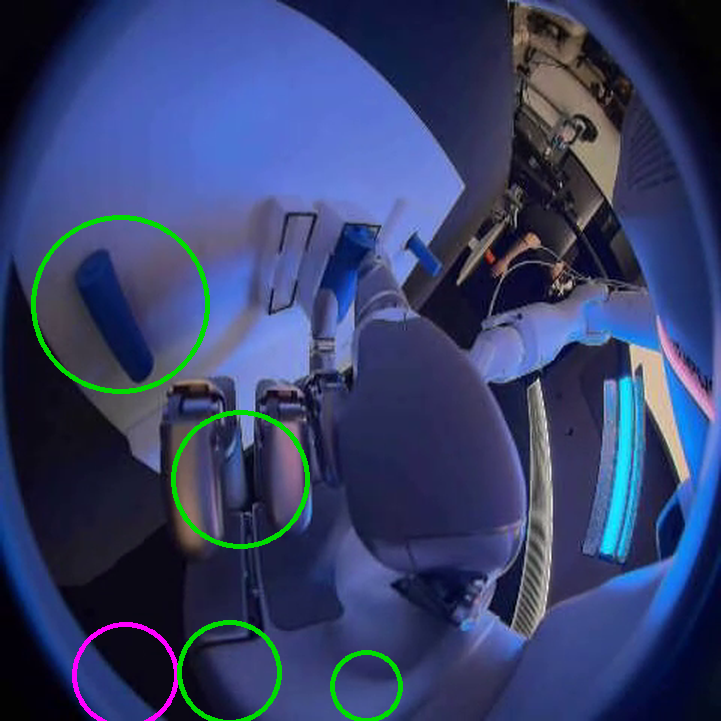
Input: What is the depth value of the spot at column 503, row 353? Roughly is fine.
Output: Around 305 millimetres.
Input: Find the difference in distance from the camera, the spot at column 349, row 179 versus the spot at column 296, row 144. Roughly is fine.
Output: Around 35 millimetres.
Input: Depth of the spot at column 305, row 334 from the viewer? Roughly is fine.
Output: Around 198 millimetres.
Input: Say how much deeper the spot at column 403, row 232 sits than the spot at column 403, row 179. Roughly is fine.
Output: Around 55 millimetres.
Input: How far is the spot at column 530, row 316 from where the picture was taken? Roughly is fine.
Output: Around 311 millimetres.
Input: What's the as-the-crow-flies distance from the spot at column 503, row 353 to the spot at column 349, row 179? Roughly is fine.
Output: Around 346 millimetres.
